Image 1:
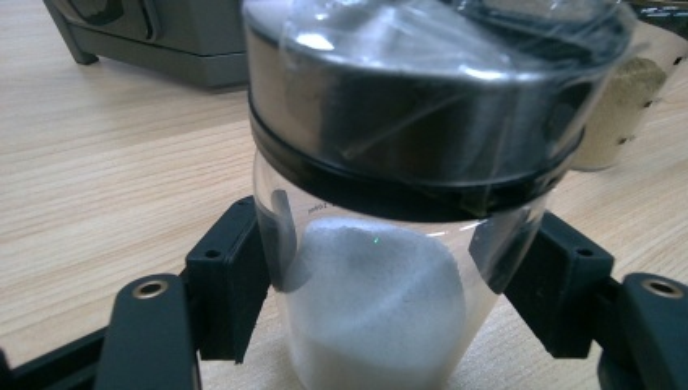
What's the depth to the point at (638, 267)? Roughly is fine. 15 centimeters.
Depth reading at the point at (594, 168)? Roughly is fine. 20 centimeters.
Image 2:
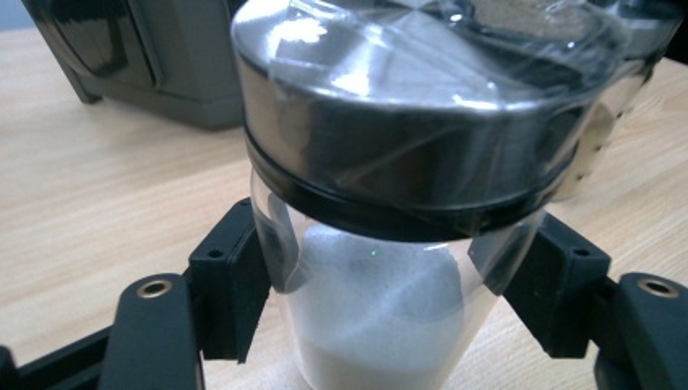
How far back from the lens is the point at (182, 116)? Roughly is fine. 25 centimeters.
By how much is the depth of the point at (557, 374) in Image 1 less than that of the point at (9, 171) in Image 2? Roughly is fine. 11 centimeters.
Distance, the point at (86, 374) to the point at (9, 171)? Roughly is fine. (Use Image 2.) 25 centimeters.
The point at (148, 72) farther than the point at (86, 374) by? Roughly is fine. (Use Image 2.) 17 centimeters.
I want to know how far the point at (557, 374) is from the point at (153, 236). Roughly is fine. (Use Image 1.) 17 centimeters.
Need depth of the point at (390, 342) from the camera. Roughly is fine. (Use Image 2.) 7 centimeters.
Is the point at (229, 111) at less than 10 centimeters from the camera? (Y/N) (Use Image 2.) N.
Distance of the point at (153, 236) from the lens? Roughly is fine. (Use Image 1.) 15 centimeters.
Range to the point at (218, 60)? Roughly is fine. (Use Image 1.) 22 centimeters.
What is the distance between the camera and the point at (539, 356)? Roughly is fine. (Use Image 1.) 12 centimeters.
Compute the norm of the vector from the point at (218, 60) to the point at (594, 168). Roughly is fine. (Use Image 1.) 23 centimeters.
